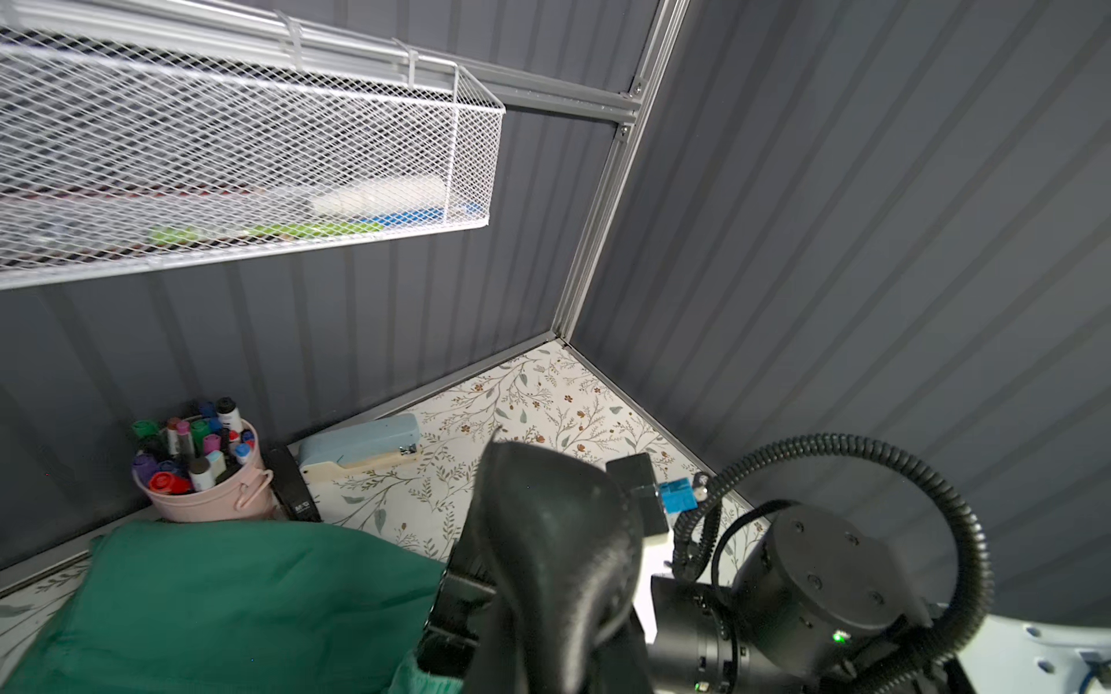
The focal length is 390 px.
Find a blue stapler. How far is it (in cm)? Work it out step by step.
Location: (376, 444)
Edges: (354, 426), (364, 472)
Apparent size = √((364 - 354)² + (472 - 426)²) = 47 px
Actual size ≈ 6.6 cm
Depth = focal length · actual size / apparent size = 390 · 6.6 / 47 = 54.8 cm
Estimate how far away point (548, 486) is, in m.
0.078
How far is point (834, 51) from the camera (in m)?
0.498
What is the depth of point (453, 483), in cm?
56.9
